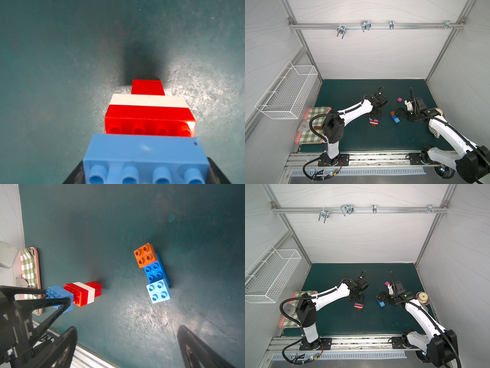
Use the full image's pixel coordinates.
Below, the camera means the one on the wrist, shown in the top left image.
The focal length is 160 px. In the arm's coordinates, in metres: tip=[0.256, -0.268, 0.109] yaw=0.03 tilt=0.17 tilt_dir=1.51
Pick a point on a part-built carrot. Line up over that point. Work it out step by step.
Part-built carrot: at (148, 115)
Spot straight below the gripper: (143, 172)
Error right in the picture ≈ 0.003 m
Error up in the picture ≈ 0.027 m
Picture right, in the arm's axes = (cos(yaw), sin(yaw)) = (cos(0.03), sin(0.03)) = (1.000, 0.030)
Picture up, in the arm's axes = (-sin(yaw), cos(yaw)) = (-0.030, 1.000)
Move = error right * picture right + error up * picture up = 0.003 * (1.000, 0.030) + 0.027 * (-0.030, 1.000) = (0.002, 0.027) m
New position = tip + move = (0.256, -0.268) + (0.002, 0.027) = (0.258, -0.241) m
Distance to move = sqrt(0.002^2 + 0.027^2) = 0.027 m
Already lined up (within 0.02 m)? 0.027 >= 0.02, so no
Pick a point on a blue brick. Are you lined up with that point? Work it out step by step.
Blue brick: at (144, 152)
Spot straight below the gripper: (143, 172)
Error right in the picture ≈ 0.000 m
Error up in the picture ≈ 0.023 m
Picture right, in the arm's axes = (cos(yaw), sin(yaw)) = (cos(0.03), sin(0.03)) = (1.000, 0.030)
Picture up, in the arm's axes = (-sin(yaw), cos(yaw)) = (-0.030, 1.000)
Move = error right * picture right + error up * picture up = 0.000 * (1.000, 0.030) + 0.023 * (-0.030, 1.000) = (-0.001, 0.023) m
New position = tip + move = (0.256, -0.268) + (-0.001, 0.023) = (0.255, -0.245) m
Distance to move = sqrt((-0.001)^2 + 0.023^2) = 0.023 m
Lined up (within 0.02 m)? 0.023 >= 0.02, so no
